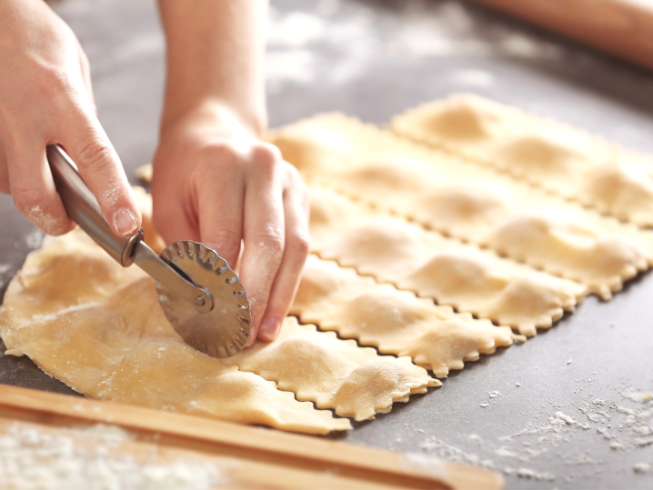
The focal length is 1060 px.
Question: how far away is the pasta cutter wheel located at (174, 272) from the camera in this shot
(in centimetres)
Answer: Maybe 59.4 centimetres.

